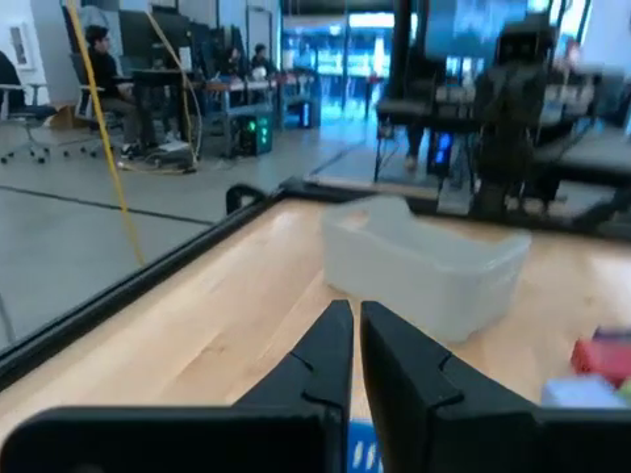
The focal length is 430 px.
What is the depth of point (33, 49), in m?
5.023
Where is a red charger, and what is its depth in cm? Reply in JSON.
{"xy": [615, 360], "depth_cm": 34.4}
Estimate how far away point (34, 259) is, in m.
2.509
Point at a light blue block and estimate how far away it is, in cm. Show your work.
Location: (580, 392)
Opposite edges: (542, 391), (615, 391)
Size in the image = 615 − 542 = 73 px
Real size ≈ 5.1 cm
Depth = focal length × real size / size in the image = 430 × 5.1 / 73 = 30.0 cm
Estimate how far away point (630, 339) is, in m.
0.398
